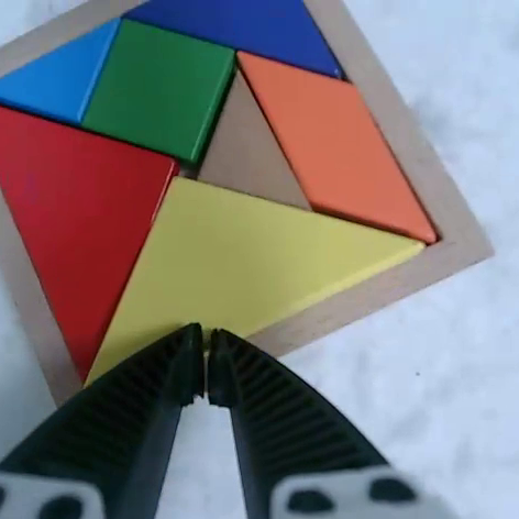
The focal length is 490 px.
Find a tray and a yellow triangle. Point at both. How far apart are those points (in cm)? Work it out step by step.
Tray: pixel (10, 235), depth ≈ 14.8 cm
Yellow triangle: pixel (249, 258), depth ≈ 13.8 cm
Offset across the image ≈ 7.1 cm
Depth offset = 14.8 - 13.8 = 1.0 cm
Distance = √(offset across the image² + depth offset²) = √(7.1² + 1.0²) = 7.2 cm
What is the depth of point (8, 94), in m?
0.153
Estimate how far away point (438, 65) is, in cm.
14.8
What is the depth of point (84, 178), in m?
0.147
